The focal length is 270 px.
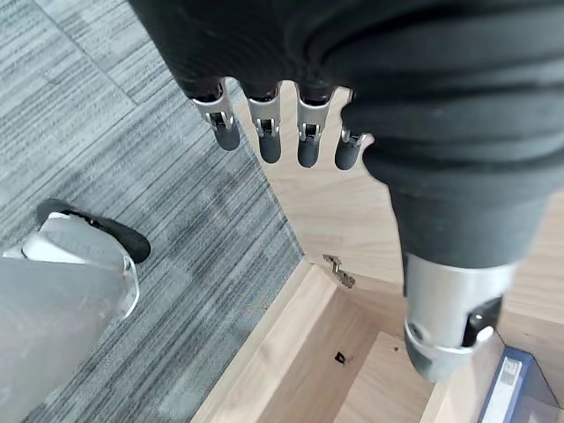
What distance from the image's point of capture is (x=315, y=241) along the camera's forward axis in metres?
0.646

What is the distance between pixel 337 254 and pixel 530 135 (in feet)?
1.866

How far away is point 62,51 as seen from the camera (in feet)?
1.610

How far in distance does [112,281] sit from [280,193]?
44.1 centimetres

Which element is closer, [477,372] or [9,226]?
[477,372]

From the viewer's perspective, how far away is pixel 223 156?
639mm

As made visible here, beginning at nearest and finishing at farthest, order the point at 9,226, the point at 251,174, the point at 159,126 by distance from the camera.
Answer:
the point at 9,226
the point at 159,126
the point at 251,174

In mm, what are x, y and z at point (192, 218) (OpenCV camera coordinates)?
(-210, -20, 610)

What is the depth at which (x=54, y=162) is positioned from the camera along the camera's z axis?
1.604 feet

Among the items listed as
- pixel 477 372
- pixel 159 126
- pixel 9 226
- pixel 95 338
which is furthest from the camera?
pixel 159 126

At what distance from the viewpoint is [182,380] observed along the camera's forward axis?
0.605 meters

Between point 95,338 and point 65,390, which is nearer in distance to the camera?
point 95,338

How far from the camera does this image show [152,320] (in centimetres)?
57.3

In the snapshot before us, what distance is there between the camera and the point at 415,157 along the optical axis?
0.175ft

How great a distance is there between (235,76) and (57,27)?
2.129 feet

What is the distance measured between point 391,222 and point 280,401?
0.505 m

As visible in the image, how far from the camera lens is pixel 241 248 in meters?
0.666

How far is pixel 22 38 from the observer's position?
18.19 inches

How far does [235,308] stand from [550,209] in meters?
0.589

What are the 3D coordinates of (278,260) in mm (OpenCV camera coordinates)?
(-23, 88, 717)

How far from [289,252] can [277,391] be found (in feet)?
1.084

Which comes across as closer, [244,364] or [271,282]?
[244,364]

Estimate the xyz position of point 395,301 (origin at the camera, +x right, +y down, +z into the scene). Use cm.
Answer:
(22.4, 15.6, 57.3)
